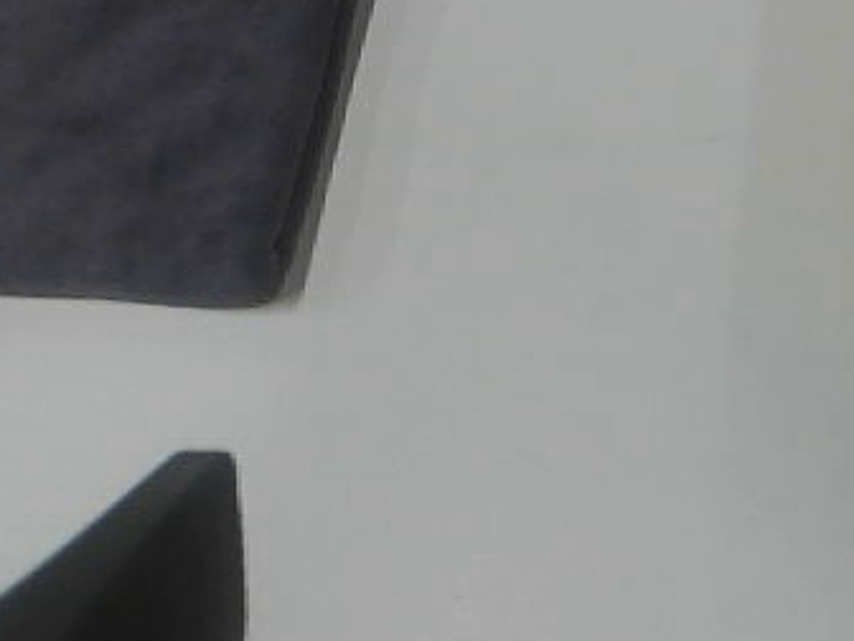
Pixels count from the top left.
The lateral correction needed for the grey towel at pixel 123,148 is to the left.
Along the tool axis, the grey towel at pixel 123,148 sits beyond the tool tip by 13.1 inches.
